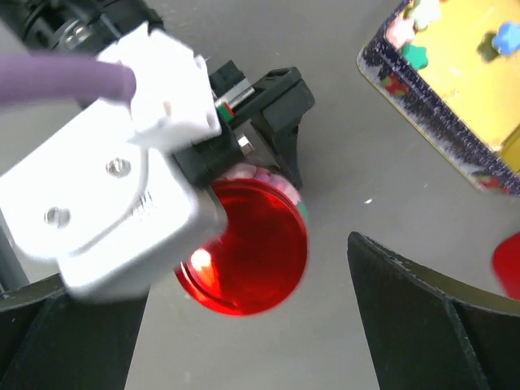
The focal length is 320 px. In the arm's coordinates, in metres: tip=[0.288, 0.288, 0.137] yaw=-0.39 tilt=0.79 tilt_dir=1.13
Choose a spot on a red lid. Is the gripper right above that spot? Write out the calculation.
Red lid: pixel (244, 272)
Where the gripper would land: (251, 240)
Error right in the image ~ -0.003 m
Error up in the image ~ -0.014 m
Image right, in the arm's axes = (cos(yaw), sin(yaw)) = (cos(-0.39), sin(-0.39)) = (0.925, -0.380)
Image up, in the arm's axes = (-sin(yaw), cos(yaw)) = (0.380, 0.925)
Move = error right * image right + error up * image up = -0.003 * (0.925, -0.380) + (-0.014) * (0.380, 0.925) = (-0.008, -0.012) m
Target = tip + move = (0.288, 0.288) + (-0.008, -0.012) = (0.280, 0.276) m
Length of the move = sqrt((-0.008)**2 + (-0.012)**2) = 0.014 m
Lined up (within 0.02 m)? 0.014 < 0.02, so yes
